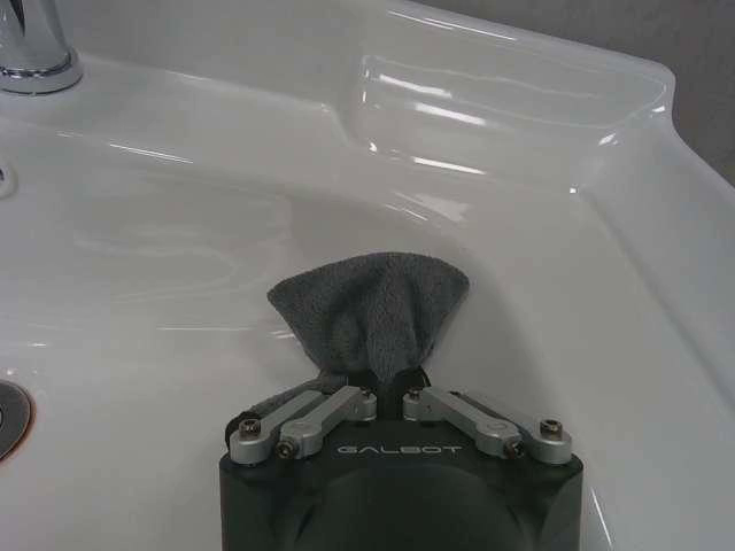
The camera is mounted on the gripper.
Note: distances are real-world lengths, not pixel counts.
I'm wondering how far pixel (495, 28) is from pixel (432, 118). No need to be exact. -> 0.07 m
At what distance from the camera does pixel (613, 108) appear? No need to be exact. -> 0.31 m
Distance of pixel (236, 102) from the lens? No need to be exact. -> 0.29 m
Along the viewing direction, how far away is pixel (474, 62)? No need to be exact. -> 0.29 m
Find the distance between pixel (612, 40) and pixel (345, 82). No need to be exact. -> 0.20 m
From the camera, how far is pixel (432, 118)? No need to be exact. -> 0.31 m
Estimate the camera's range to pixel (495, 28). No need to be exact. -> 0.29 m
